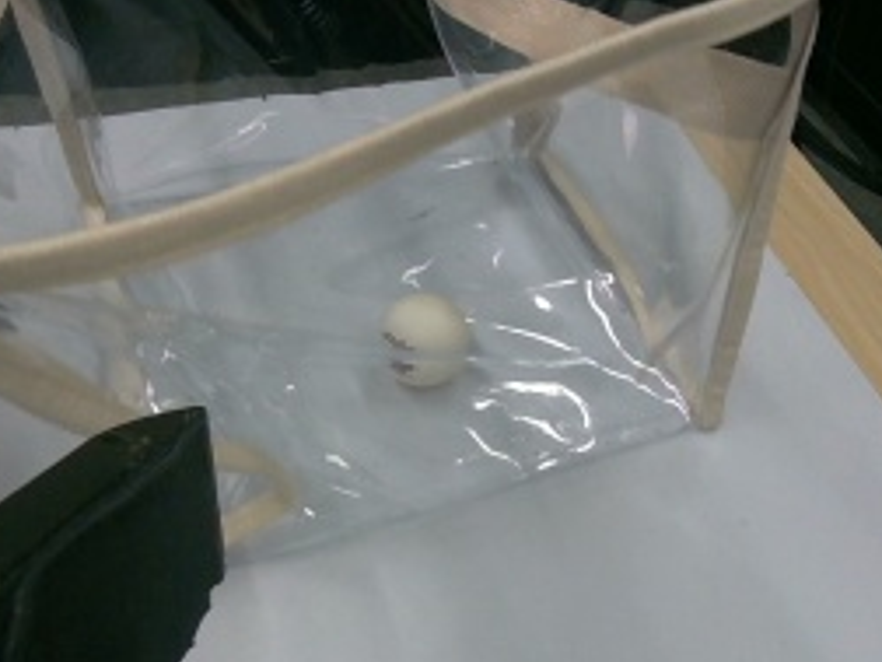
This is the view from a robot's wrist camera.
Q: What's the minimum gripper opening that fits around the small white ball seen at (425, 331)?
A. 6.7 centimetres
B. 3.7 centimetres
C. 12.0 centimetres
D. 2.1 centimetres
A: B
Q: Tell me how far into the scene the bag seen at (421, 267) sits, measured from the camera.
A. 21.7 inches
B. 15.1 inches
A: B
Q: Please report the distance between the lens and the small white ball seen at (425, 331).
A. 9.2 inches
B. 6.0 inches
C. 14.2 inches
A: C
